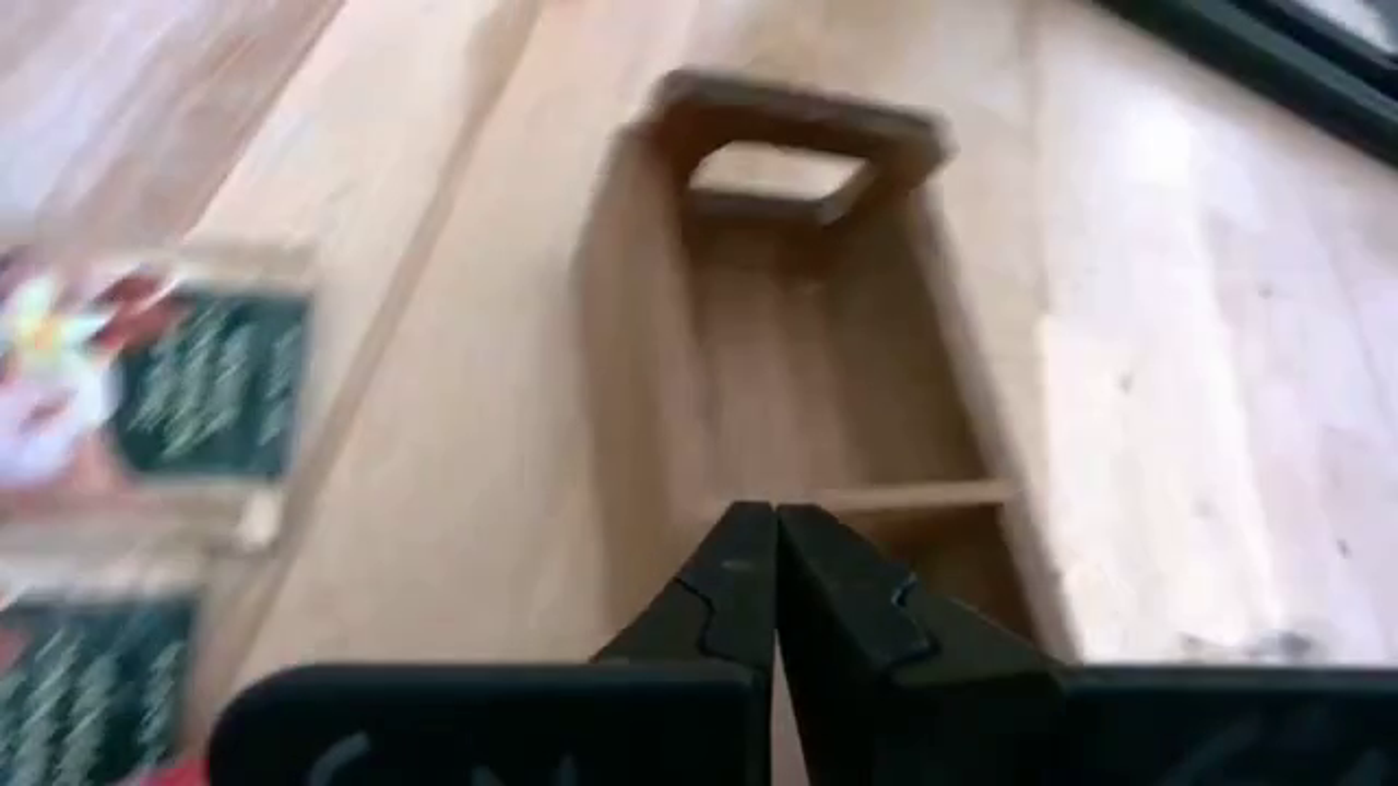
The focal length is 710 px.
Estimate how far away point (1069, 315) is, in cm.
25.1
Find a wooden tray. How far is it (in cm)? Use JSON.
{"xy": [783, 374], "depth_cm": 19.7}
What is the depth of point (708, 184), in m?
0.21
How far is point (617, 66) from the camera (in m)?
0.23
